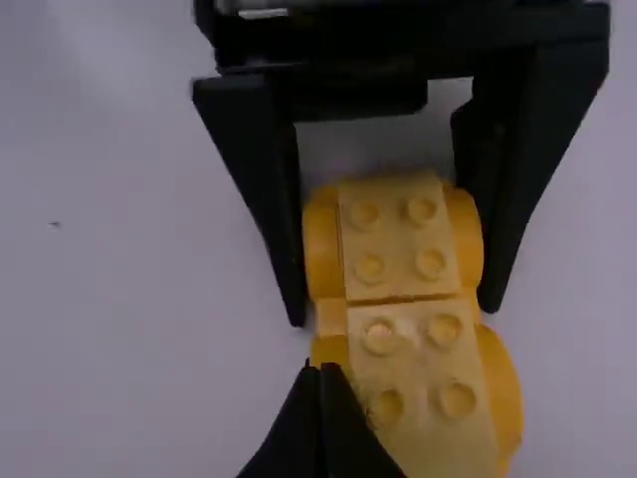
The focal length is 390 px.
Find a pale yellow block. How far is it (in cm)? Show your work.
Location: (394, 226)
Edge pixels: (341, 243), (452, 231)
Apparent size = sqrt((452 - 341)**2 + (243 - 231)**2) = 112 px
Real size ~ 3.2 cm
Depth = focal length * real size / apparent size = 390 * 3.2 / 112 = 11.1 cm
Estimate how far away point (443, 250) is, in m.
0.11
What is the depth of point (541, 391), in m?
0.13
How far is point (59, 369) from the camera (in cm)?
14.7
